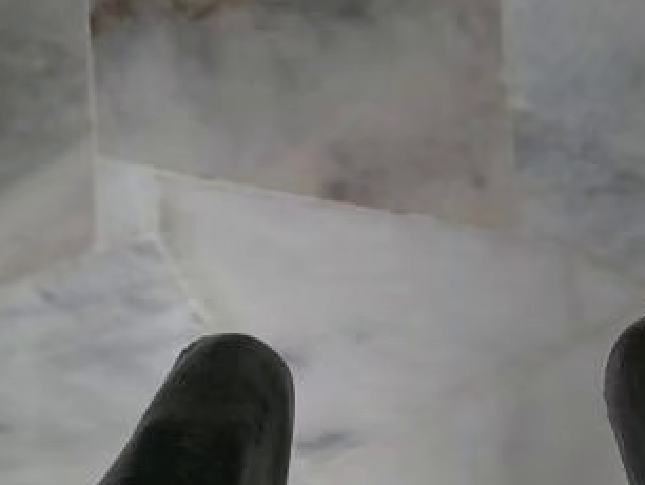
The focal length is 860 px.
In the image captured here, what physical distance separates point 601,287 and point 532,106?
0.475ft

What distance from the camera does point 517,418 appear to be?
616mm

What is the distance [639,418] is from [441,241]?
1.795 feet

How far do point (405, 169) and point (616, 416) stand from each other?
21.68 inches

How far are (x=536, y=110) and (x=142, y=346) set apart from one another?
34.4 cm

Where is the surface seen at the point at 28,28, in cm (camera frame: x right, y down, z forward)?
(-22.0, -15.9, 68.7)

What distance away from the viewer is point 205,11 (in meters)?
0.673

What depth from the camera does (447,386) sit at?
62.3 centimetres

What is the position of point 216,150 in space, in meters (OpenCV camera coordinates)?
(-0.078, -0.066, 0.661)

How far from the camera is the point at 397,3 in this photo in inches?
25.92

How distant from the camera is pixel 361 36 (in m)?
0.658

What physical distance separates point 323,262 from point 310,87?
0.430ft

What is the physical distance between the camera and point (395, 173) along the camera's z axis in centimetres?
64.4

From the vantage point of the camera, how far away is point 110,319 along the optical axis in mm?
659

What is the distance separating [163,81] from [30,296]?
0.626ft

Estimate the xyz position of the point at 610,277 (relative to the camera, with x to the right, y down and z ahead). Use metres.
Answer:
(0.214, 0.026, 0.622)

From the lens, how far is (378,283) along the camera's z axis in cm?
63.7

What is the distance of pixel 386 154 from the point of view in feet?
2.121
